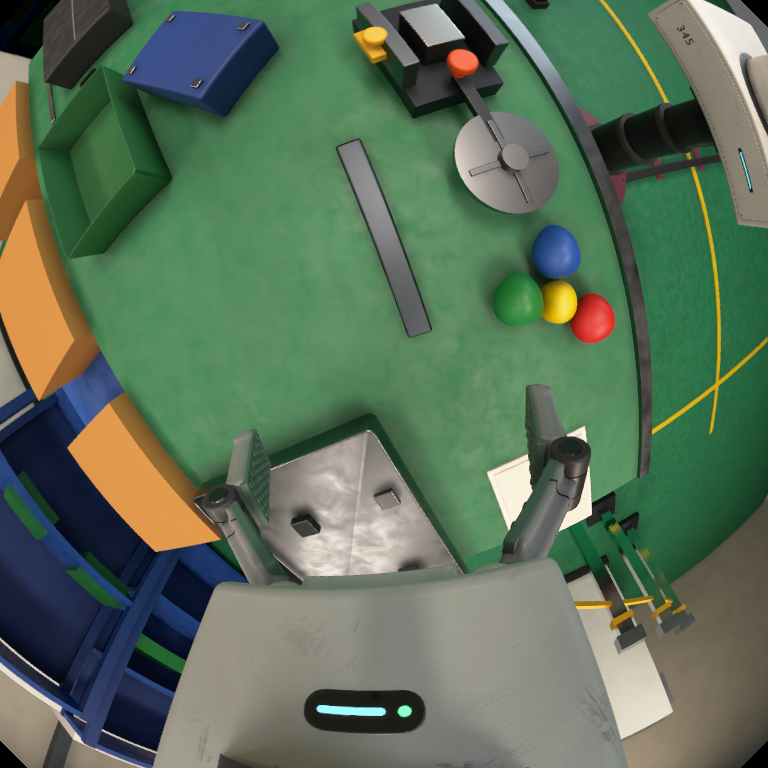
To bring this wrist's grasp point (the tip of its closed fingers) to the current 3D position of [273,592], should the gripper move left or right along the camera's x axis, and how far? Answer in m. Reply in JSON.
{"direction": "left", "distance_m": 0.026}

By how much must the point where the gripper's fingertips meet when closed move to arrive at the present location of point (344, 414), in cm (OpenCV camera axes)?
(-6.4, 2.4, 32.6)

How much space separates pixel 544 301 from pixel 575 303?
44 millimetres

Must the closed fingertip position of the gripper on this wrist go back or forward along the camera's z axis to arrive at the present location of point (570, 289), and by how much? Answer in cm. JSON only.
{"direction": "forward", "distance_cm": 19.2}

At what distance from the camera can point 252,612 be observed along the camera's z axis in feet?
0.160

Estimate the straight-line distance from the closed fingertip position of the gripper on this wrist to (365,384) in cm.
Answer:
30.7

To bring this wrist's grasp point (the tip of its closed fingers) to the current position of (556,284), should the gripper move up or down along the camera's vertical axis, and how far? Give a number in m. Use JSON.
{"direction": "up", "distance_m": 0.152}

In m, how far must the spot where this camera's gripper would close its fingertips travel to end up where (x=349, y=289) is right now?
0.295

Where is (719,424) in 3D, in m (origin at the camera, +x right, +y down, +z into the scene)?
(2.606, 0.315, 1.438)

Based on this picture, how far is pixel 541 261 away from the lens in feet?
1.128

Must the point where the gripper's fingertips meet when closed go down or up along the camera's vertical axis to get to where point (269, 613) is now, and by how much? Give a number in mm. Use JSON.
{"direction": "down", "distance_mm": 23}

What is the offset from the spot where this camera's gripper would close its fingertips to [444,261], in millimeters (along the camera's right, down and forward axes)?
(77, -184, 233)

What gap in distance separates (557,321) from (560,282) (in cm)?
5.2

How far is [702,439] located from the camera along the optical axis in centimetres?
148.6

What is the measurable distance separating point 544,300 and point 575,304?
0.044m

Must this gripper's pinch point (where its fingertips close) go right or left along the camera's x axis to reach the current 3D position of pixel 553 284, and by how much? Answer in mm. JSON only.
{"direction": "right", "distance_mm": 219}

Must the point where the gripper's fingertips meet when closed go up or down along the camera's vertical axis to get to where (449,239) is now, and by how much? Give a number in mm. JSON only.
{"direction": "up", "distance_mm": 212}

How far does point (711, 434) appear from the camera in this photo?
1472mm

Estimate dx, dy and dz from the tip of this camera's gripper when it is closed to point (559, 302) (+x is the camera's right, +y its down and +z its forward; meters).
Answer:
(0.220, -0.126, 0.194)

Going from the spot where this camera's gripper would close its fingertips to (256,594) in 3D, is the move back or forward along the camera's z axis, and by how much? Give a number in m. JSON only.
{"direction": "back", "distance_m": 0.104}
